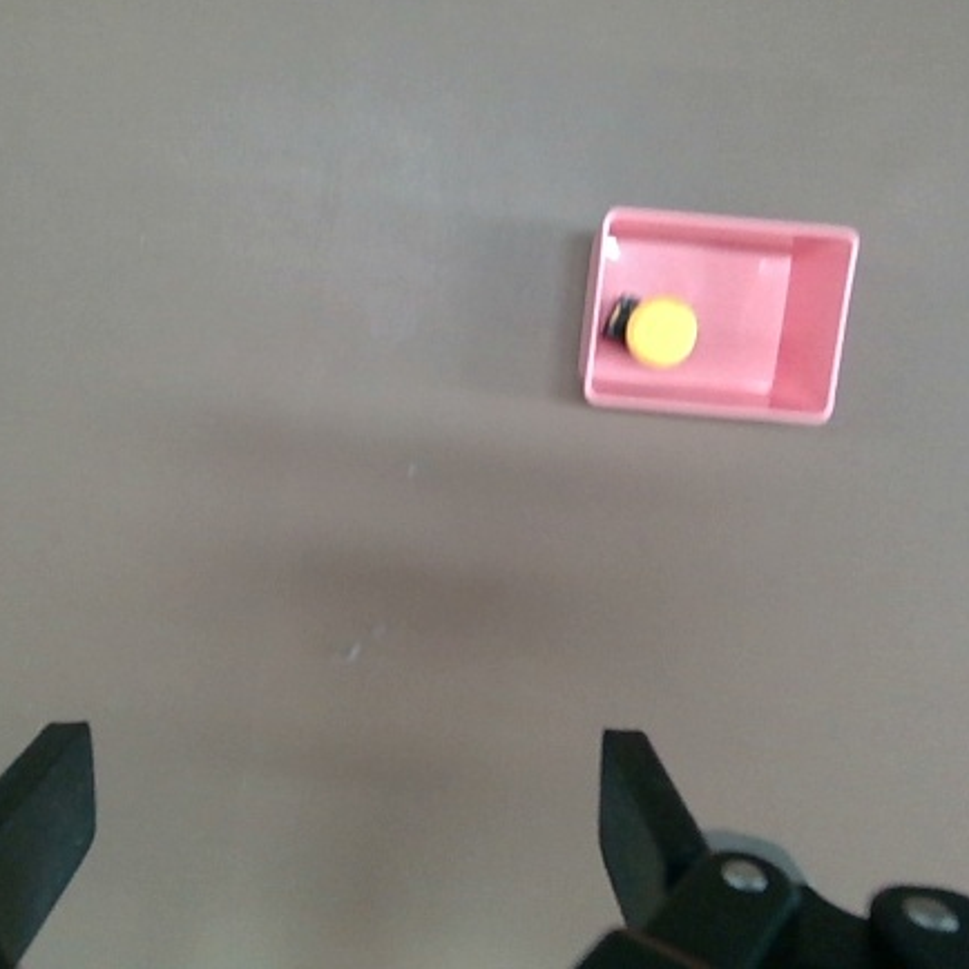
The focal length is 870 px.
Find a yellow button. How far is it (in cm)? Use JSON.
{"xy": [662, 331], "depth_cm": 47.8}
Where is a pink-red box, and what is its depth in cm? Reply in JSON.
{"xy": [766, 286], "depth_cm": 55.2}
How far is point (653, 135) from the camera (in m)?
0.54
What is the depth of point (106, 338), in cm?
56.5
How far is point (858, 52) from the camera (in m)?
0.53
